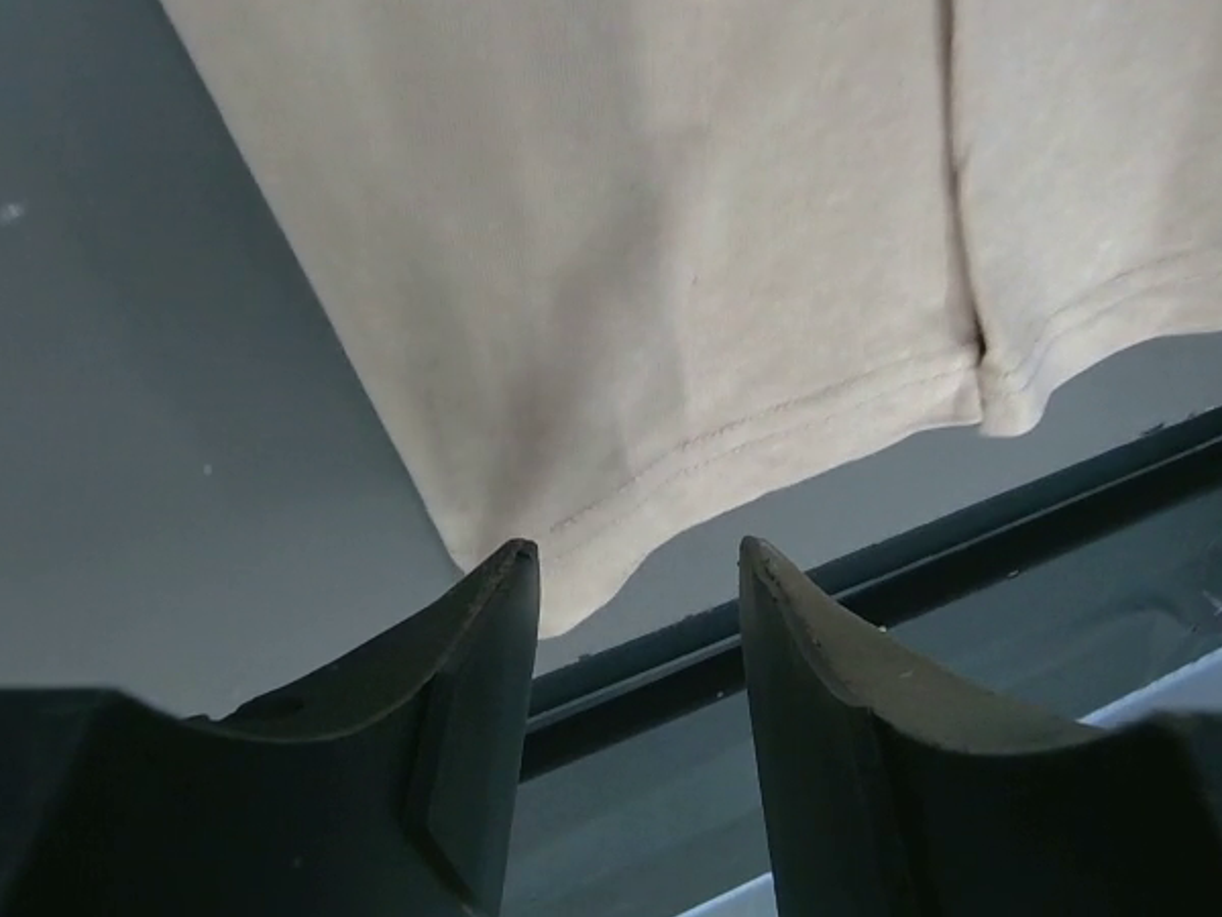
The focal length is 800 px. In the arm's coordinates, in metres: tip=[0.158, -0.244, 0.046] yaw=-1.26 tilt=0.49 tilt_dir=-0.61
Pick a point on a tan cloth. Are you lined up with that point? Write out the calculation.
Tan cloth: at (616, 210)
Going straight down, the gripper lands at: (574, 452)
Offset right in the picture ≈ 0.010 m
Offset up in the picture ≈ 0.054 m
Picture right, in the arm's axes = (cos(yaw), sin(yaw)) = (cos(-1.26), sin(-1.26)) = (0.306, -0.952)
Picture up, in the arm's axes = (-sin(yaw), cos(yaw)) = (0.952, 0.306)
Move = offset right * picture right + offset up * picture up = 0.010 * (0.306, -0.952) + 0.054 * (0.952, 0.306) = (0.054, 0.007) m
Goal = tip + move = (0.158, -0.244) + (0.054, 0.007) = (0.212, -0.237) m
Length of the move = sqrt(0.054^2 + 0.007^2) = 0.054 m
Lined up (within 0.02 m)? 0.054 >= 0.02, so no
